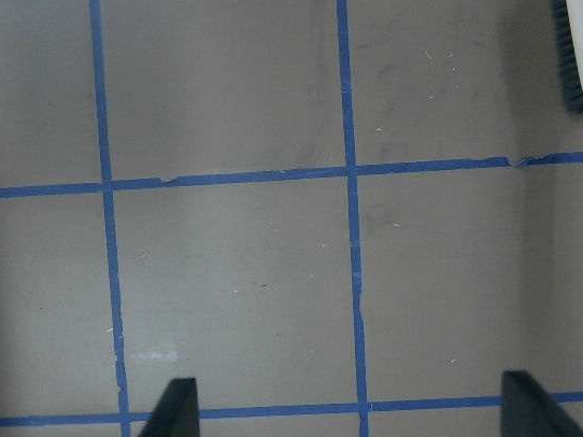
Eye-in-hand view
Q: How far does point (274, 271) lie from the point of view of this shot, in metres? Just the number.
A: 0.500
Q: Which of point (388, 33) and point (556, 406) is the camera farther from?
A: point (388, 33)
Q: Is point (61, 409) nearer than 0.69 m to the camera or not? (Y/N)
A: Y
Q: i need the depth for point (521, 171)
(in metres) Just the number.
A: 0.476
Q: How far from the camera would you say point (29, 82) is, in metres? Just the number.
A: 0.500
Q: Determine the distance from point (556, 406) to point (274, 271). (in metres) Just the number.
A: 0.387
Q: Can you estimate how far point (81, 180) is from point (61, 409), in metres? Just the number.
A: 0.239
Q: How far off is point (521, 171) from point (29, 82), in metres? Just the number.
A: 0.491
